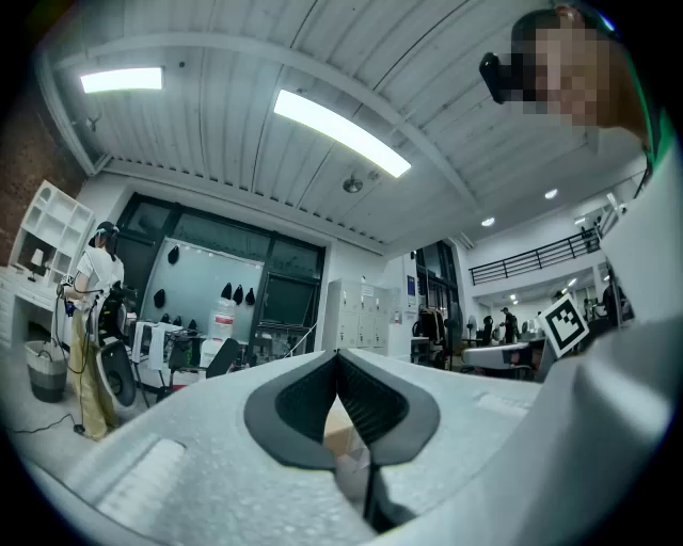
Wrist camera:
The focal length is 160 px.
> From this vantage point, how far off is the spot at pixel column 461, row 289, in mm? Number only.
5688
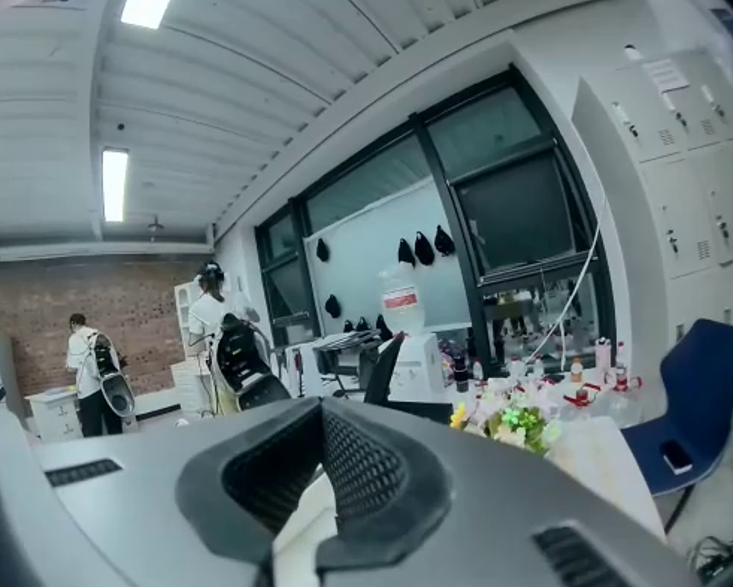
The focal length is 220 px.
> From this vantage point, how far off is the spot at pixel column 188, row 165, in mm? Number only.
1737
